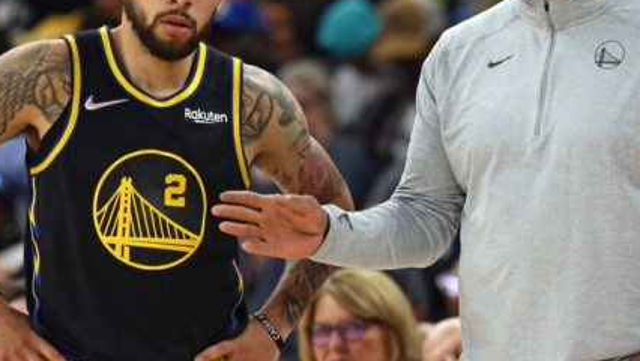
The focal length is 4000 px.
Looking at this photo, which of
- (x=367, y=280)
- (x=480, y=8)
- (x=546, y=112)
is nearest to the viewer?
(x=546, y=112)

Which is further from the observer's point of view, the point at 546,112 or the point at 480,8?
the point at 480,8

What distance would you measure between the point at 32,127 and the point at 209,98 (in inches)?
15.4

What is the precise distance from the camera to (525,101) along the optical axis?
26.5ft

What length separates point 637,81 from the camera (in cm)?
795

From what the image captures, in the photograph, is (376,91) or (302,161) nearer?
(302,161)

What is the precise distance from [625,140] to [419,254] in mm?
841

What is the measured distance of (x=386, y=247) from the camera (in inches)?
333

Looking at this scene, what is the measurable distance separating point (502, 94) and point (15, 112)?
1.11 m

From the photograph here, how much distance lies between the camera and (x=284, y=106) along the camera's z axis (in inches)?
354

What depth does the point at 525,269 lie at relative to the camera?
26.1 ft

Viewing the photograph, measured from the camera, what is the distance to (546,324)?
26.0ft

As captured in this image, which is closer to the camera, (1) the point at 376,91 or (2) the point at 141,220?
(2) the point at 141,220

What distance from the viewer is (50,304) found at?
857 centimetres

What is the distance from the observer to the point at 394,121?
66.4ft

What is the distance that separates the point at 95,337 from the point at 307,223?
546 mm

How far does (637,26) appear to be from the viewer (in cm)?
807

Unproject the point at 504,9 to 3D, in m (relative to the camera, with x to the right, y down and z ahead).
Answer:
(0.39, -0.36, 8.52)

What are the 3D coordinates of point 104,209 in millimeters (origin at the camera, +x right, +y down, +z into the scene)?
(-455, 62, 8450)

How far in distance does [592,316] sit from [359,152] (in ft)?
38.5

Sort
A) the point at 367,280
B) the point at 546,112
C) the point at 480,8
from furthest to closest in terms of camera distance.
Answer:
the point at 480,8 > the point at 367,280 > the point at 546,112

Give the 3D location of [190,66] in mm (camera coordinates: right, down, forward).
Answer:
(-286, -249, 8795)

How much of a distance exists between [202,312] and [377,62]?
40.3 ft
